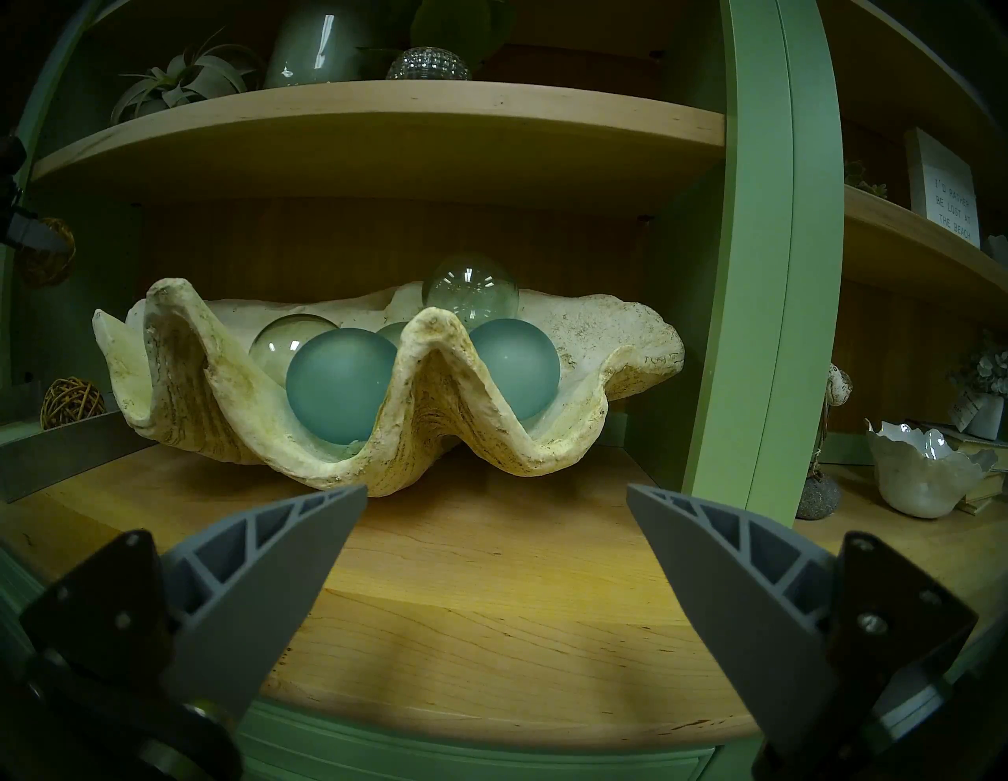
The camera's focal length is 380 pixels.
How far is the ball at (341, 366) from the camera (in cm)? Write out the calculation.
Real size ≈ 8.4 cm
Edge pixels: (318, 436), (354, 328)
Size in pixels = √((354 - 318)² + (436 - 328)²) = 114 px
Depth = focal length × real size / size in pixels = 380 × 8.4 / 114 = 28.0 cm
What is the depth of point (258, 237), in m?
0.57
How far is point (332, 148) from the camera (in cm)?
36.2
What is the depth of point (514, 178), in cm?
42.5
